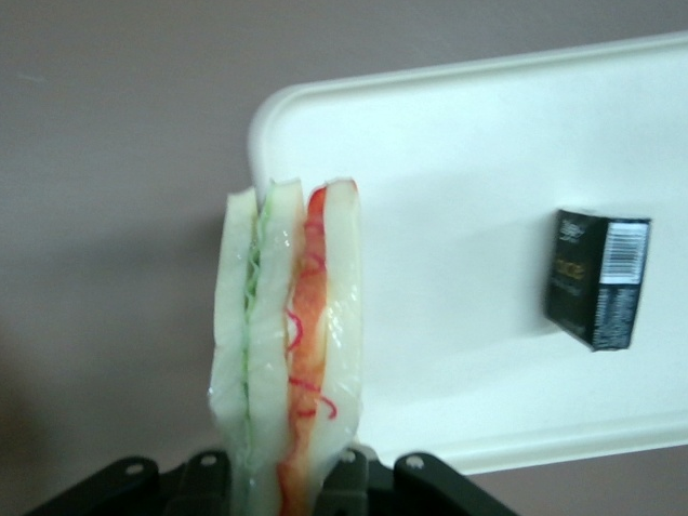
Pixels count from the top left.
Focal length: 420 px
1. Compare the depth of the sandwich @ 288,356 and the point at 438,373; which is closer to the camera?
the sandwich @ 288,356
2. Compare the depth of the point at 577,48 and the point at 577,395; which is closer to the camera?
the point at 577,48
3. Compare the depth of the point at 14,340 and the point at 585,334; which is closer to the camera?
the point at 585,334
4. Depth reading at the point at 648,299?
274 millimetres
5. How much distance separates the camera from the point at 198,97?
247 millimetres
